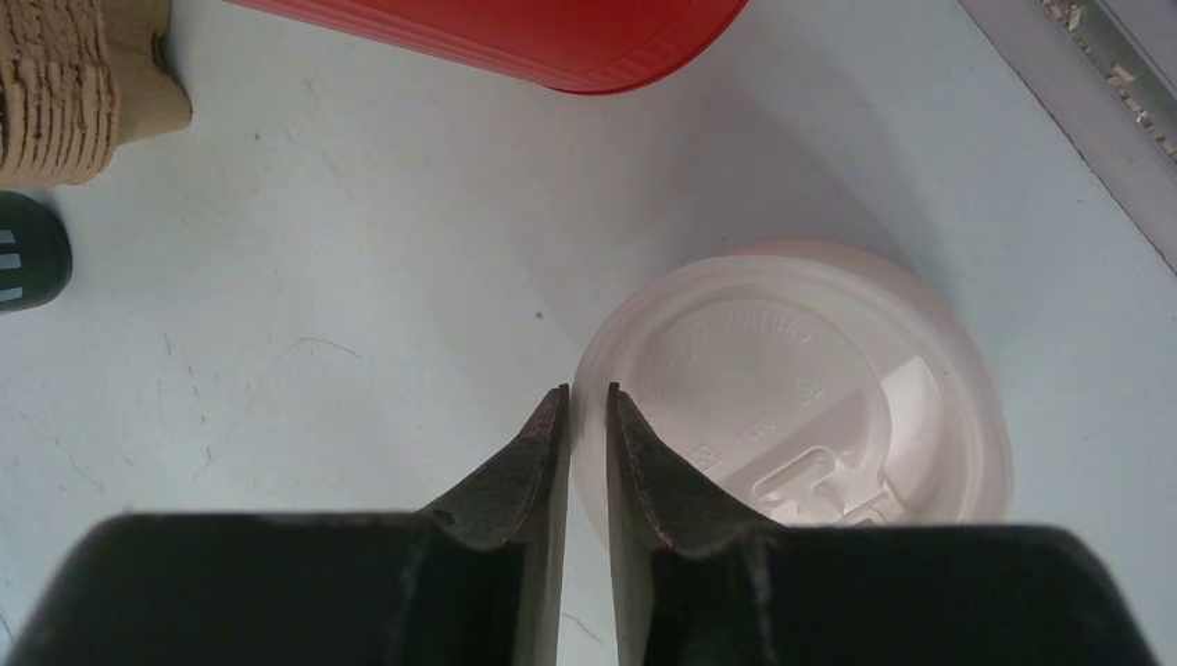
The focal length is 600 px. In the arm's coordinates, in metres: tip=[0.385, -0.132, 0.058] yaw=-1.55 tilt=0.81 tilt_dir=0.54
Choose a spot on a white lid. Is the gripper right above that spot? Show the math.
White lid: pixel (794, 361)
Going straight down, the gripper lands at: (656, 359)
Error right in the image ≈ 0.045 m
Error up in the image ≈ 0.010 m
Image right, in the arm's axes = (cos(yaw), sin(yaw)) = (cos(-1.55), sin(-1.55)) = (0.021, -1.000)
Image up, in the arm's axes = (-sin(yaw), cos(yaw)) = (1.000, 0.021)
Move = error right * image right + error up * image up = 0.045 * (0.021, -1.000) + 0.010 * (1.000, 0.021) = (0.011, -0.045) m
New position = tip + move = (0.385, -0.132) + (0.011, -0.045) = (0.396, -0.177) m
Length of the move = sqrt(0.011^2 + (-0.045)^2) = 0.046 m
Lined up (within 0.02 m)? 0.046 >= 0.02, so no
